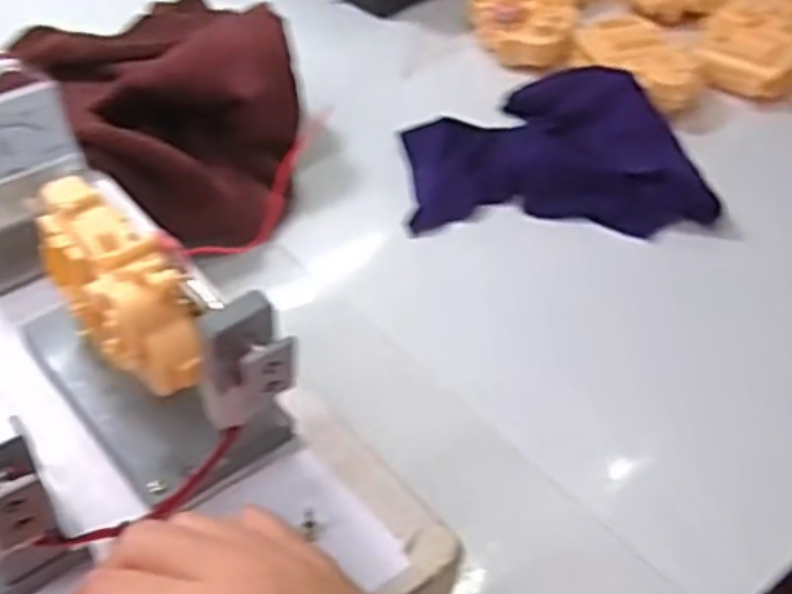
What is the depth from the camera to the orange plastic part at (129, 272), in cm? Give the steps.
Opposite edges: (59, 178), (185, 390)
Actual size across the line of sight ≈ 9.4 cm
Apparent size = √((185 − 59)² + (390 − 178)²) = 247 px
Focal length ≈ 870 px
Depth = focal length × actual size ÷ apparent size = 870 × 9.4 ÷ 247 = 33.1 cm
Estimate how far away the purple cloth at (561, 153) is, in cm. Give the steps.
Opposite edges: (413, 197), (718, 197)
Actual size across the line of sight ≈ 20.1 cm
Apparent size = 718 − 413 = 305 px
Depth = focal length × actual size ÷ apparent size = 870 × 20.1 ÷ 305 = 57.3 cm
